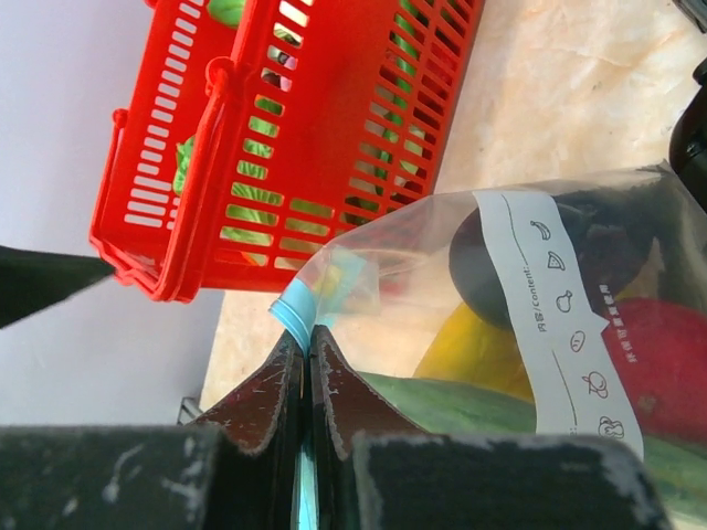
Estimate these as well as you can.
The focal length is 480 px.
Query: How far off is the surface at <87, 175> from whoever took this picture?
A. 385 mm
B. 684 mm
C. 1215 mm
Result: B.
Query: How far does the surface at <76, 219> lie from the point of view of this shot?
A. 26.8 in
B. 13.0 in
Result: A.
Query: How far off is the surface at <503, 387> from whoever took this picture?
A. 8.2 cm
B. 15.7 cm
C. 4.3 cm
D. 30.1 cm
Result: B.
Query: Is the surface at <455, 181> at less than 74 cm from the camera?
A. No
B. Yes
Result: B.
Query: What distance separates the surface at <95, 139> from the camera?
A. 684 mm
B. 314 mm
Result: A.
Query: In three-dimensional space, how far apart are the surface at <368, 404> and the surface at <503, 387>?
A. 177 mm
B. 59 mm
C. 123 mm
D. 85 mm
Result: D.
